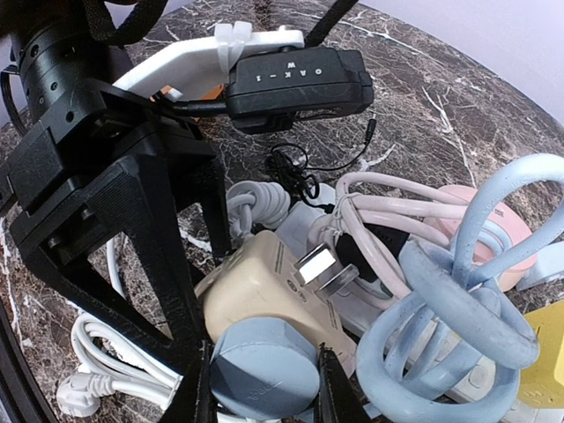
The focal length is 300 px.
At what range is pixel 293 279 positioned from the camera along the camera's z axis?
113 millimetres

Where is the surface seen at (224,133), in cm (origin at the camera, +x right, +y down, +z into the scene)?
(-5.1, -8.1, 30.1)

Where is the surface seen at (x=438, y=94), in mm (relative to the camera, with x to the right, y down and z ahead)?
(212, -151, 330)

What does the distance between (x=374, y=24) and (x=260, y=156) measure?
342 mm

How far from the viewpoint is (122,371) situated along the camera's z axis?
186 millimetres

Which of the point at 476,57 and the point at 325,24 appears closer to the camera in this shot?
the point at 325,24

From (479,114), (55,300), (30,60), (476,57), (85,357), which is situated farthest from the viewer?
(476,57)

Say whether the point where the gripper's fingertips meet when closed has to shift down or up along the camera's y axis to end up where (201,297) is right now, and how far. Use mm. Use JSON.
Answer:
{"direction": "up", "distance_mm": 20}

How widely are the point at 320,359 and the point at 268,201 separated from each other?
0.138 metres

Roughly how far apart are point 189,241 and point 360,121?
21.3 cm

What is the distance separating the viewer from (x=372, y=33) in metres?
0.401

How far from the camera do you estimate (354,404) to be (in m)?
0.062

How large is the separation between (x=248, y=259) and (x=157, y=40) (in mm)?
462

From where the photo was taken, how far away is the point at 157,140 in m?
0.099

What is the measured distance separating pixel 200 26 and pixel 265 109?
1.432 ft

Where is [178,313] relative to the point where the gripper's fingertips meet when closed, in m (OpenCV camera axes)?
(-0.032, -0.018, 0.000)

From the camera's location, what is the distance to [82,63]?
9.5cm

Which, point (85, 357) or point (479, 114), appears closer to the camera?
point (85, 357)

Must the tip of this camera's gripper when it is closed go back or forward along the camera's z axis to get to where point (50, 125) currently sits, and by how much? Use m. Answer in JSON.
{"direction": "back", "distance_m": 0.022}

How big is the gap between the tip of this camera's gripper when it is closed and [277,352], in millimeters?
18

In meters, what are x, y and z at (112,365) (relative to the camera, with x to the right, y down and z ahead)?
(-0.123, 0.117, 0.187)

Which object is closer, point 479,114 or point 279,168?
point 279,168

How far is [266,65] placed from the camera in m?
0.095

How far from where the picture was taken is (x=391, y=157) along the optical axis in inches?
11.11

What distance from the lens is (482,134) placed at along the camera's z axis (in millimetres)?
299

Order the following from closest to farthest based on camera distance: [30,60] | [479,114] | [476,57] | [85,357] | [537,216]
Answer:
1. [30,60]
2. [85,357]
3. [537,216]
4. [479,114]
5. [476,57]

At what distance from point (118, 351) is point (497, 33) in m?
0.641
